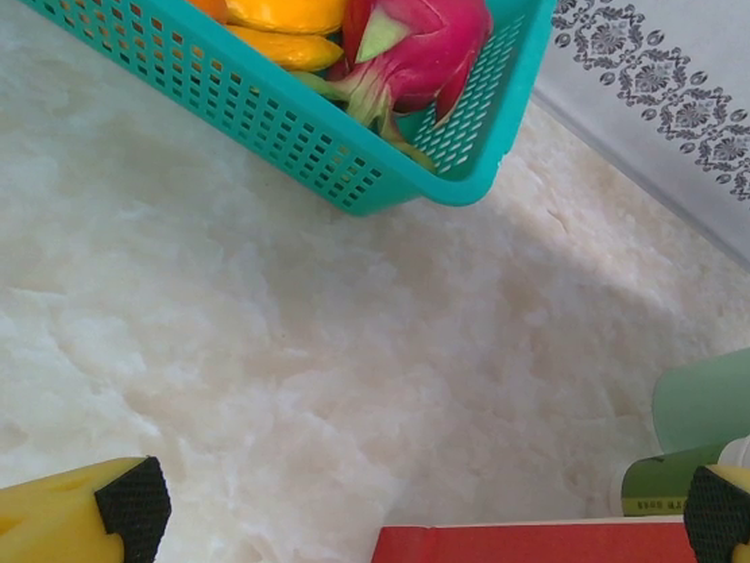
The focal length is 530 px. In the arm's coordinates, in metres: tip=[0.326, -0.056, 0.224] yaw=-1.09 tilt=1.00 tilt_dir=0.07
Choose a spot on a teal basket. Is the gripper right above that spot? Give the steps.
Teal basket: pixel (115, 7)
Going straight down, the gripper lands at: (196, 516)
Offset right in the picture ~ -0.090 m
Offset up in the picture ~ 0.227 m
Picture right, in the arm's axes = (cos(yaw), sin(yaw)) = (cos(-1.09), sin(-1.09)) = (0.462, -0.887)
Picture up, in the arm's axes = (-sin(yaw), cos(yaw)) = (0.887, 0.462)
Move = offset right * picture right + offset up * picture up = -0.090 * (0.462, -0.887) + 0.227 * (0.887, 0.462) = (0.160, 0.185) m
Goal = tip + move = (0.326, -0.056) + (0.160, 0.185) = (0.486, 0.129) m
Distance to move = sqrt(0.160**2 + 0.185**2) = 0.245 m
Lined up (within 0.02 m)? 0.245 >= 0.02, so no
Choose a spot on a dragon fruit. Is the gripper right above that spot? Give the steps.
Dragon fruit: pixel (418, 20)
Going straight down, the gripper lands at: (196, 516)
Offset right in the picture ~ 0.060 m
Offset up in the picture ~ 0.278 m
Picture right, in the arm's axes = (cos(yaw), sin(yaw)) = (cos(-1.09), sin(-1.09)) = (0.462, -0.887)
Picture up, in the arm's axes = (-sin(yaw), cos(yaw)) = (0.887, 0.462)
Move = offset right * picture right + offset up * picture up = 0.060 * (0.462, -0.887) + 0.278 * (0.887, 0.462) = (0.274, 0.075) m
Goal = tip + move = (0.326, -0.056) + (0.274, 0.075) = (0.600, 0.019) m
Distance to move = sqrt(0.274**2 + 0.075**2) = 0.284 m
Lined up (within 0.02 m)? 0.284 >= 0.02, so no
